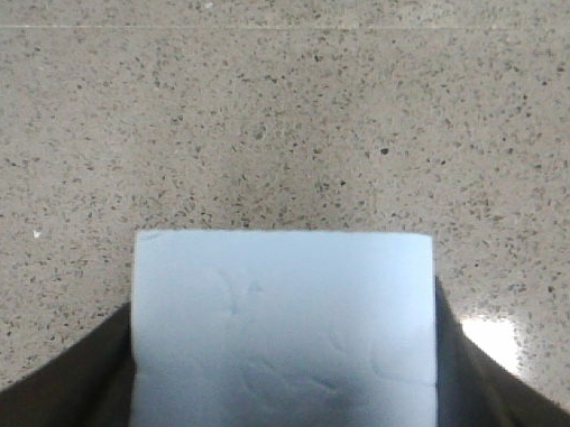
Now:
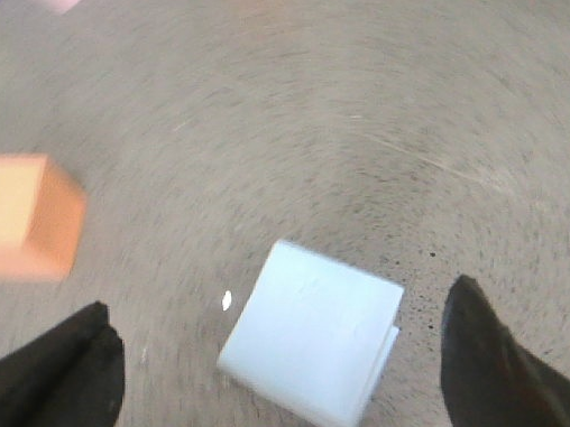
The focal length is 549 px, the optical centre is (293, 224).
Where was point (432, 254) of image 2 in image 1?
[384, 151]
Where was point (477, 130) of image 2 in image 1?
out of view
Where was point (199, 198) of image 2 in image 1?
[33, 211]
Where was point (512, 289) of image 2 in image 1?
[508, 151]
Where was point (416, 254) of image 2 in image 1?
[363, 160]
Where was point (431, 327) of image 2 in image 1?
hidden
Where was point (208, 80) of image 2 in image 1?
out of view
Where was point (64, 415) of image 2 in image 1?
on the gripper
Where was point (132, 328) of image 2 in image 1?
out of view
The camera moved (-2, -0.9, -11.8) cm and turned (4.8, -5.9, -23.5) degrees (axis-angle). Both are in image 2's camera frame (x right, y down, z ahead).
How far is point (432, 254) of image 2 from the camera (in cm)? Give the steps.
Same point in image 1: (384, 151)
Lens distortion: small
Corrected for the turn = (384, 151) rotated by (-4.8, 5.9, 23.5) degrees = (454, 250)
Parallax in x = 454 - 432 = 22 px
Pixels from centre = 454 - 293 = 161 px
Depth = (focal length * move right - pixels from centre * move ahead) / parallax = (549 * (-2) - 161 * (-11.8)) / 22 = (-1098 - (-1899.8)) / 22 = 801.8 / 22 = 36.4 cm
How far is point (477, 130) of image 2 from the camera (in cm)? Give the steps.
Same point in image 1: out of view, so can't triangulate
Depth ~ 38.8 cm
